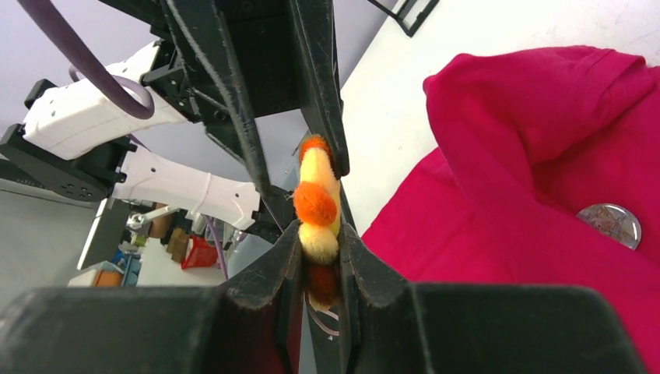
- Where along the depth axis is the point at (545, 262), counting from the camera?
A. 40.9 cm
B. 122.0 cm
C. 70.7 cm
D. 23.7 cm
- D
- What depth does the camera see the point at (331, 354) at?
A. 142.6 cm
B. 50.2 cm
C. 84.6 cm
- B
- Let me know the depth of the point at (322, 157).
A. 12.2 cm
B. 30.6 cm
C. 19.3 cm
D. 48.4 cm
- A
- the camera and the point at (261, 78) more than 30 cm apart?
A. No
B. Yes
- A
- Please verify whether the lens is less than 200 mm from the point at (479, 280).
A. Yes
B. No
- B
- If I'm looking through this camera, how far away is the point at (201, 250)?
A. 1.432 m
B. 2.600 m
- B
